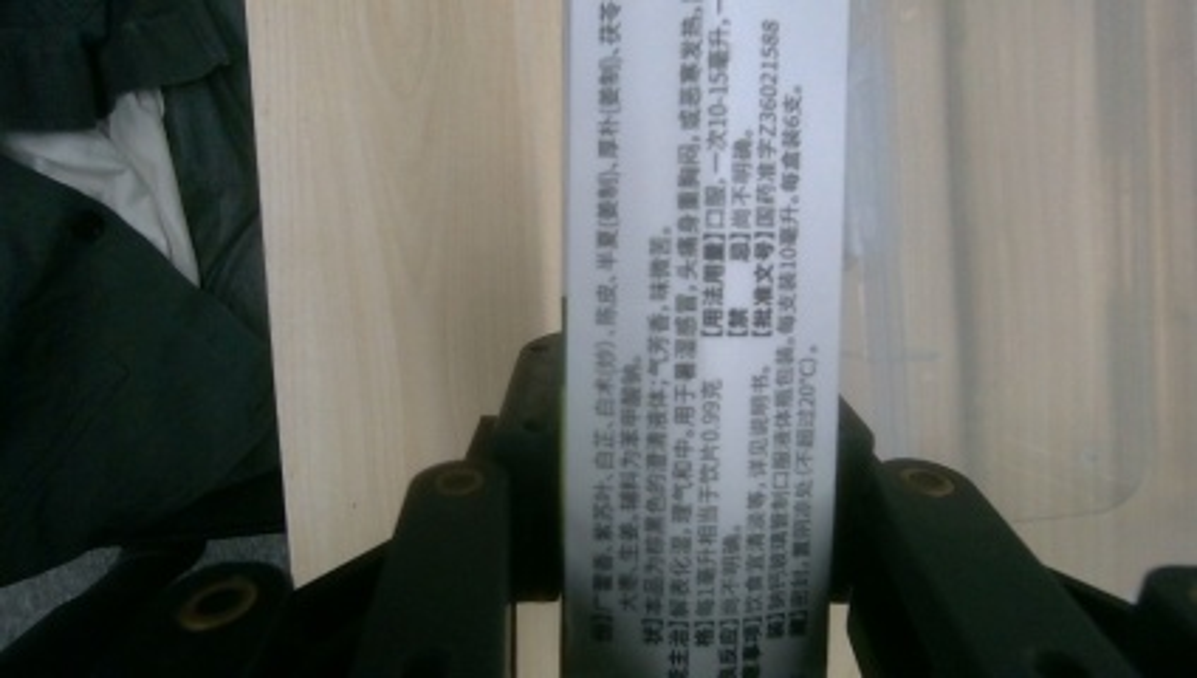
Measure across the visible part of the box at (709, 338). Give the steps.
True size ≈ 3.1 cm
Endpoints: (566, 336), (840, 340)
Apparent size = √((840 - 566)² + (340 - 336)²) = 274 px
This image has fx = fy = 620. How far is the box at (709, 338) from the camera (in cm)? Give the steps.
Distance from the camera = focal length × true size / apparent size = 620 × 3.1 / 274 = 7.0 cm
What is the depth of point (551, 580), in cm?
7.8
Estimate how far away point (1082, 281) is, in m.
0.29
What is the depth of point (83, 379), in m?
0.31
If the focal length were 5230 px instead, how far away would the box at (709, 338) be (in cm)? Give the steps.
Distance from the camera = focal length × true size / apparent size = 5230 × 3.1 / 274 = 59.2 cm
